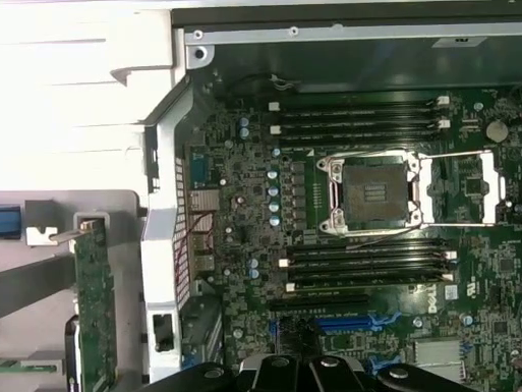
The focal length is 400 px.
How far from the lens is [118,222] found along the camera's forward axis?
0.36m

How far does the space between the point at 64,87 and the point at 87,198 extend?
106mm

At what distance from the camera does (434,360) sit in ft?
1.15

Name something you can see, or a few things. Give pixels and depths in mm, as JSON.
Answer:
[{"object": "gpu", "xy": [94, 308], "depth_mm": 319}, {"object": "motherboard", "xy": [249, 216], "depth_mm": 358}]

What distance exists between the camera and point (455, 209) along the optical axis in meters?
0.36

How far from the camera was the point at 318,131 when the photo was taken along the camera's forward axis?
35.6 cm

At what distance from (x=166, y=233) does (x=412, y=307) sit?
0.823ft

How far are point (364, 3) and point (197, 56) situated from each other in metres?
0.09

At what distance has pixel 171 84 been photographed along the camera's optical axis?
0.21 metres

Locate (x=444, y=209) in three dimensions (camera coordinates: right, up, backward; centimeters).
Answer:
(16.8, -1.2, -35.6)

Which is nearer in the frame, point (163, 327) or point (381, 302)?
point (163, 327)

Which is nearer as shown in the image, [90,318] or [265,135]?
[90,318]

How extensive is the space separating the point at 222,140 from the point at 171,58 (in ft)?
0.50

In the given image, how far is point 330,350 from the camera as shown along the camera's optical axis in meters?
0.36

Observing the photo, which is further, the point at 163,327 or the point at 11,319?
the point at 11,319

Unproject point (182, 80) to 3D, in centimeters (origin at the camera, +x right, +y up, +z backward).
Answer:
(-4.1, 6.1, -21.7)

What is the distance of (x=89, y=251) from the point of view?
1.022 feet

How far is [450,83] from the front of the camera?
0.34m
